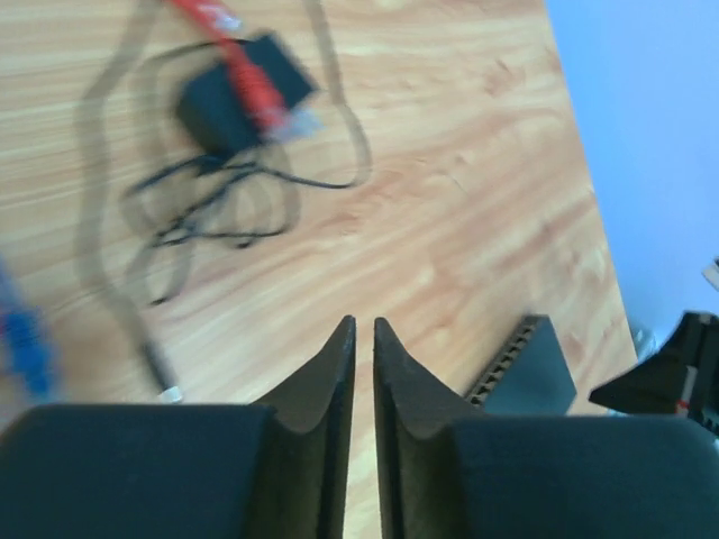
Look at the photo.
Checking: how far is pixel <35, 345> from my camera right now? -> 7.5 inches
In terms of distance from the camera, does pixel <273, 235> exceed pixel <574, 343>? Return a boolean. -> False
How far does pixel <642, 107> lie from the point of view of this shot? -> 21.1 inches
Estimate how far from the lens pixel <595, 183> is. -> 24.2 inches
